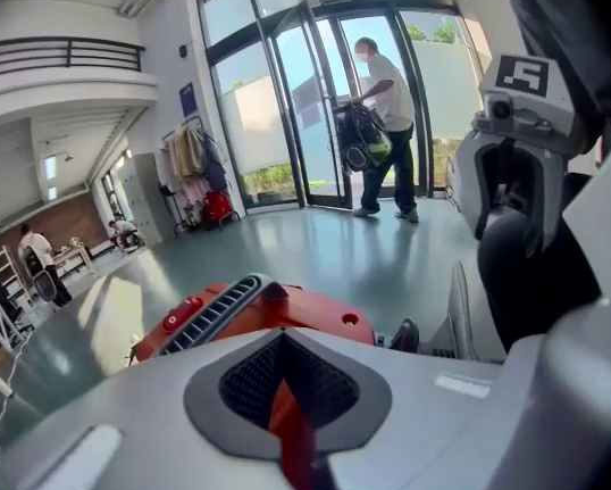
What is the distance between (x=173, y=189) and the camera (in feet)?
6.536

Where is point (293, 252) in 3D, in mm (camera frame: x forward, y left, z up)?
(1210, 84, -56)

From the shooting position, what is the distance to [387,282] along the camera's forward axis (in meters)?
0.786

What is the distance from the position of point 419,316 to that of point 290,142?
89.59 inches

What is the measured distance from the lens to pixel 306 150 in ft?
6.905

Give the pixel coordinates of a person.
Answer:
(385, 99)

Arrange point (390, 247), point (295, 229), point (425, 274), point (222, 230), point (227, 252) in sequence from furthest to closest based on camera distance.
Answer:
point (222, 230) → point (295, 229) → point (227, 252) → point (390, 247) → point (425, 274)

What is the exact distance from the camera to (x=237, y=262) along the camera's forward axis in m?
1.196

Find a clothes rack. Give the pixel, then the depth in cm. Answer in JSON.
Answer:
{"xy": [189, 158], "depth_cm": 165.9}

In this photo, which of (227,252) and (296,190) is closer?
(227,252)

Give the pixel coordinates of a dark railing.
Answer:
(43, 56)

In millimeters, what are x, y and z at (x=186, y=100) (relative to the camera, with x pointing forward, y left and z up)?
(1669, 1647, 2129)

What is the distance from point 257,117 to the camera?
2.003m

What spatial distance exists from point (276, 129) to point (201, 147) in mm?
1021

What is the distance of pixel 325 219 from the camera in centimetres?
178.1

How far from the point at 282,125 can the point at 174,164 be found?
4.917ft

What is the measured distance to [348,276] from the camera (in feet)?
2.877

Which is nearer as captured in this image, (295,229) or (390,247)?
(390,247)

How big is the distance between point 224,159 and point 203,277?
5.270 ft

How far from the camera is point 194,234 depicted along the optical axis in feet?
7.144
